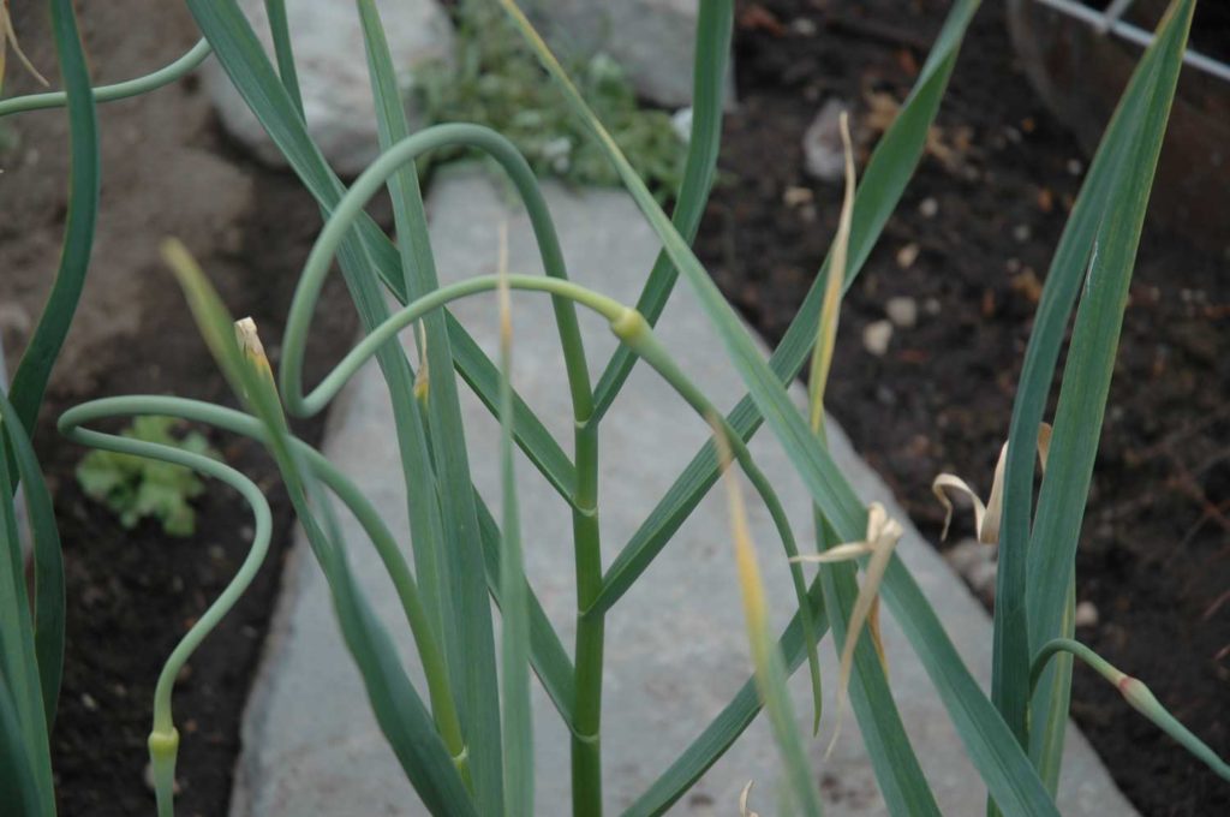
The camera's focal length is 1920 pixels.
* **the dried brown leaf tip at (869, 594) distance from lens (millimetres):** 582
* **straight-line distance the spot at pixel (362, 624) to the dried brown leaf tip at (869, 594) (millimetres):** 153
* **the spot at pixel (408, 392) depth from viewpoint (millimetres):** 710
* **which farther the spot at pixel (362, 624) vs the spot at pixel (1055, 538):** spot at pixel (1055, 538)
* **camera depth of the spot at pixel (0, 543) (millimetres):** 667
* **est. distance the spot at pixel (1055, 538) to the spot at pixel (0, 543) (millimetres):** 369
